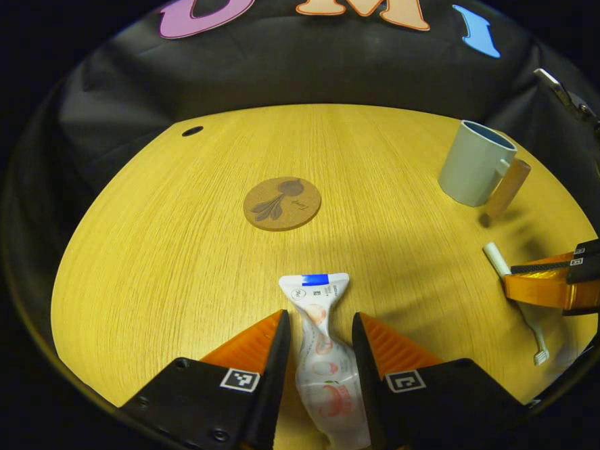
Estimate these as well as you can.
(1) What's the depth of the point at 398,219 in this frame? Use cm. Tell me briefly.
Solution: In this image, the depth of the point at 398,219 is roughly 18.3 cm.
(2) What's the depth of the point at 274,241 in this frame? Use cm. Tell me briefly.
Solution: In this image, the depth of the point at 274,241 is roughly 17.4 cm.
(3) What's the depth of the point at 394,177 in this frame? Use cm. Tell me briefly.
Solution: In this image, the depth of the point at 394,177 is roughly 22.6 cm.
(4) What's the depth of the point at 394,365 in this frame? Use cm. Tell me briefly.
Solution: In this image, the depth of the point at 394,365 is roughly 7.0 cm.
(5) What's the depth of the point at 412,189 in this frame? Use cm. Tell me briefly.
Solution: In this image, the depth of the point at 412,189 is roughly 21.0 cm.
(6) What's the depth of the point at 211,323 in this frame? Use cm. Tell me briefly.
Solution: In this image, the depth of the point at 211,323 is roughly 13.0 cm.
